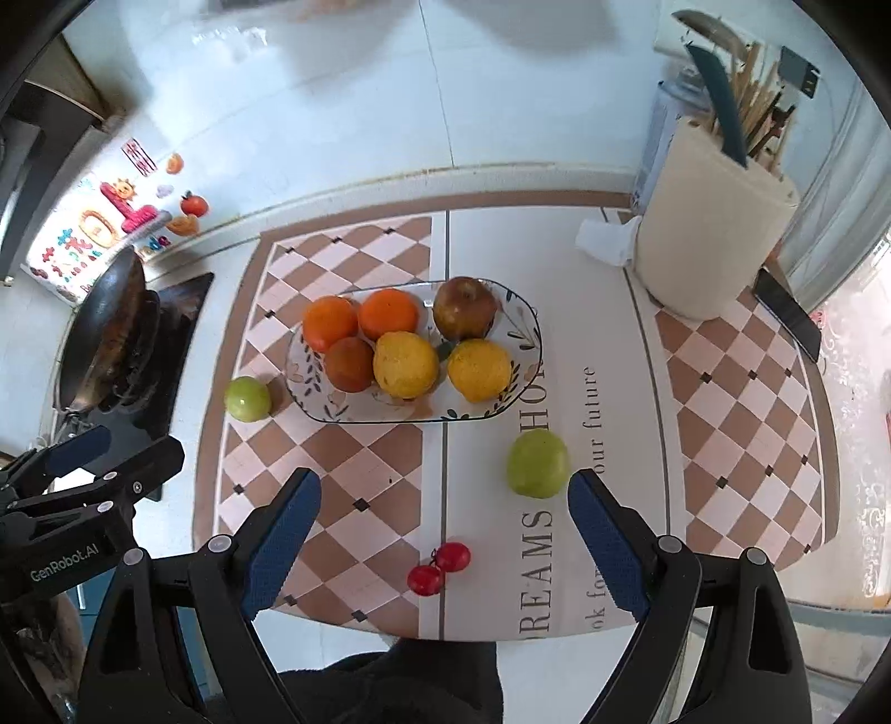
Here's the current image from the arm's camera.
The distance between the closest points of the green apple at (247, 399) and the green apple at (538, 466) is 10.5 in.
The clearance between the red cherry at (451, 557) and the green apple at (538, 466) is 2.7 in.
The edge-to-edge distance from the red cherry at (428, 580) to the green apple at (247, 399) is 9.1 in.
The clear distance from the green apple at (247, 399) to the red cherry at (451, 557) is 9.3 in.
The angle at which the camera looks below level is 65 deg.
